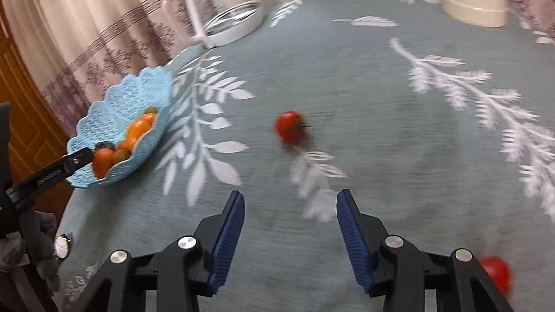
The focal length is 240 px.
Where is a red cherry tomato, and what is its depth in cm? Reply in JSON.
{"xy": [290, 125], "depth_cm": 20.2}
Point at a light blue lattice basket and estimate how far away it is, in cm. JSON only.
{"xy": [108, 107], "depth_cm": 32.9}
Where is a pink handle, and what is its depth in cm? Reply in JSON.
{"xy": [170, 10], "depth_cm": 37.8}
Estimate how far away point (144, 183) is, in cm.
23.8
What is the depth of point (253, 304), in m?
0.121
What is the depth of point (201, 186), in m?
0.209
